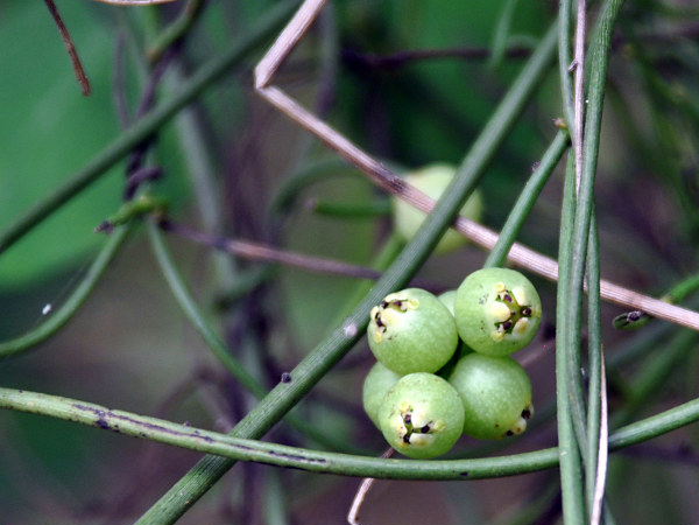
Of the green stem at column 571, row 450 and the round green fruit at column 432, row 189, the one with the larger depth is the round green fruit.
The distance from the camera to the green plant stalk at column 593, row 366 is 8cm.
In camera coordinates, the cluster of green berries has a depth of 8cm.
